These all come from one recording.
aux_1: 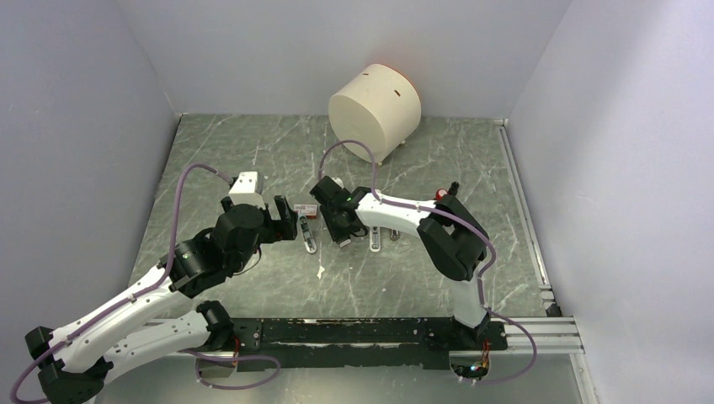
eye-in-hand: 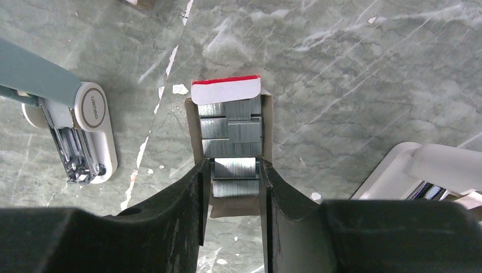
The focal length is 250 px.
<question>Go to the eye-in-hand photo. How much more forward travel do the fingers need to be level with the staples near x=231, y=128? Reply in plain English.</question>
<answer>I'd say 0.009 m.</answer>
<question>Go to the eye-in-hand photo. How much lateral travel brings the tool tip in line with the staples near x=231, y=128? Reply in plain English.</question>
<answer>0.002 m left or so.</answer>
